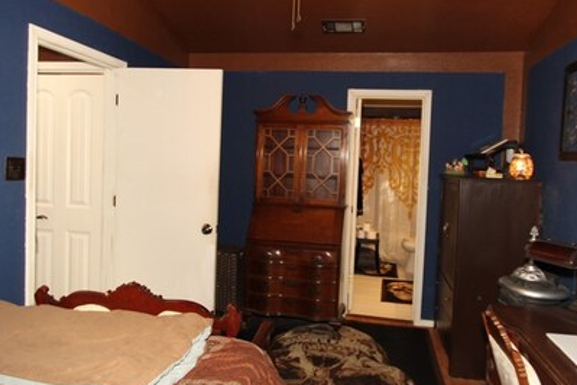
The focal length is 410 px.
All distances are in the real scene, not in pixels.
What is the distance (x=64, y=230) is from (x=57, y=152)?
1.84 ft

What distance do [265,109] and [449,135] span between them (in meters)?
1.62

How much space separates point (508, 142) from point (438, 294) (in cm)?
134

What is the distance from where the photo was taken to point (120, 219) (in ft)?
9.72

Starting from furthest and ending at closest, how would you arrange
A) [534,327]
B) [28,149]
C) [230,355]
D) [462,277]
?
[462,277], [28,149], [534,327], [230,355]

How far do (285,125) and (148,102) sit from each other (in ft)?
3.61

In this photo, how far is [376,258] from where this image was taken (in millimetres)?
5288

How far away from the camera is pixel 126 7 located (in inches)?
113

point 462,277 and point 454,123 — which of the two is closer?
point 462,277

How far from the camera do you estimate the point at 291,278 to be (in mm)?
3228

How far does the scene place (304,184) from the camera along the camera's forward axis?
3.40 m

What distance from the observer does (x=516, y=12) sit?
2.72 meters

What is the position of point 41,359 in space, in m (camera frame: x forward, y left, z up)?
(1.13, 0.64, -0.43)

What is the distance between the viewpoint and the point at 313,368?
2.83m

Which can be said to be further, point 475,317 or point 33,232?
point 475,317

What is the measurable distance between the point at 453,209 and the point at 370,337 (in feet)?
4.18

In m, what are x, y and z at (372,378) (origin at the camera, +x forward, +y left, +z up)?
(2.72, -0.56, -1.21)

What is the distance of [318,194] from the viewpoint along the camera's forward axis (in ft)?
11.2

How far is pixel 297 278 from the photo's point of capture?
3.22 metres

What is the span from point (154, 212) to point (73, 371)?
6.28 ft

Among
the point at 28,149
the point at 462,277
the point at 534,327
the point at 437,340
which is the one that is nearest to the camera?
the point at 534,327

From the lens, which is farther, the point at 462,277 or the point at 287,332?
the point at 287,332

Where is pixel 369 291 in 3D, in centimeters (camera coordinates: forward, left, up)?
(452, -90, -108)
